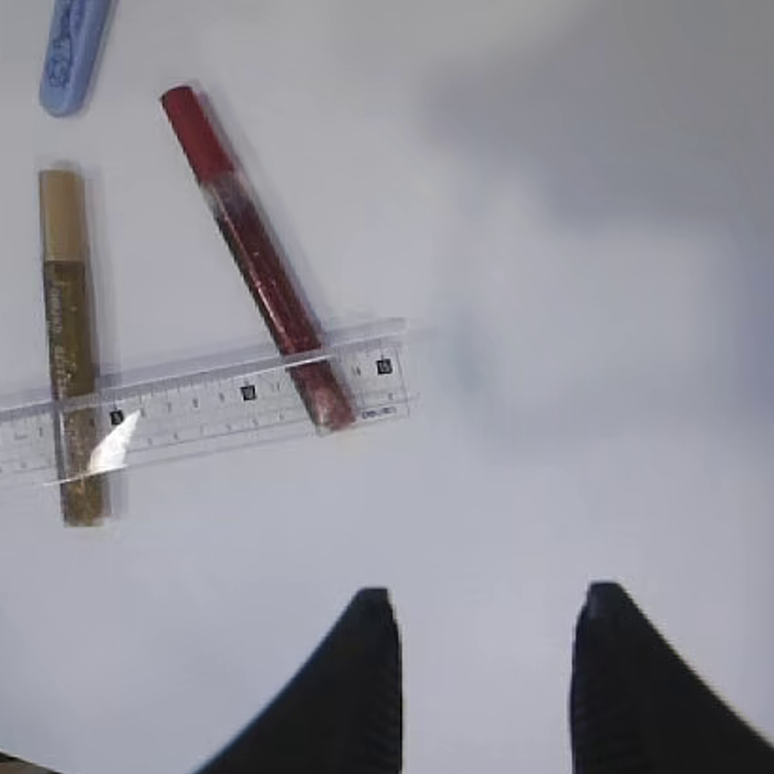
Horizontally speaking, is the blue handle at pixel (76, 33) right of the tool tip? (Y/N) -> N
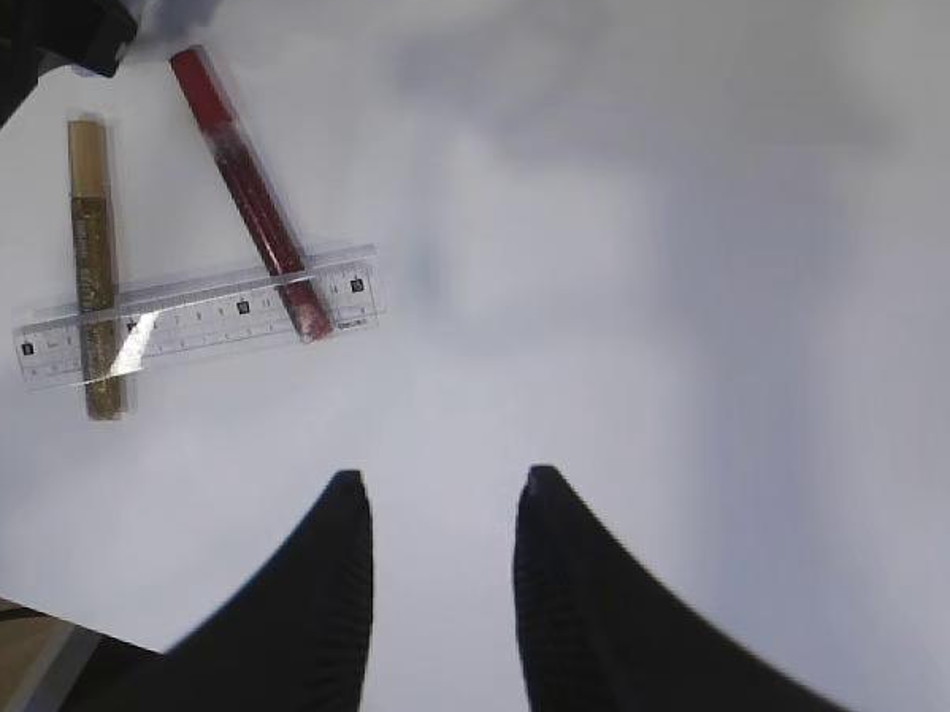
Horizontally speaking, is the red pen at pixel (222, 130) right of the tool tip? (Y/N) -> N
